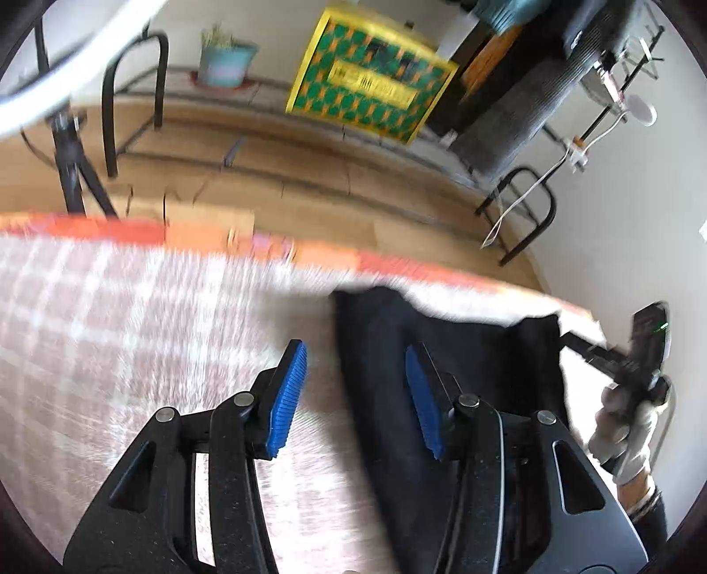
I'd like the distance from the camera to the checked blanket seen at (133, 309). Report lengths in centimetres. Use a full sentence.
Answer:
The checked blanket seen at (133, 309) appears at a camera distance of 13.0 centimetres.
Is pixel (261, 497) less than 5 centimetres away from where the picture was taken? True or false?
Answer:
false
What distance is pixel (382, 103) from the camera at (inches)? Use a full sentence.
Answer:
Along the camera's viewing axis, pixel (382, 103) is 20.4 inches out.
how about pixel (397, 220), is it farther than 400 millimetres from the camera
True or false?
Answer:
true
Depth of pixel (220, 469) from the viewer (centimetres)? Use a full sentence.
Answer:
In this image, the depth of pixel (220, 469) is roughly 4.6 centimetres.
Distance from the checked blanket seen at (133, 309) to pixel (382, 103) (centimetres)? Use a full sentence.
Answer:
Measured in 3D, the distance from pixel (382, 103) to the checked blanket seen at (133, 309) is 60.2 centimetres.
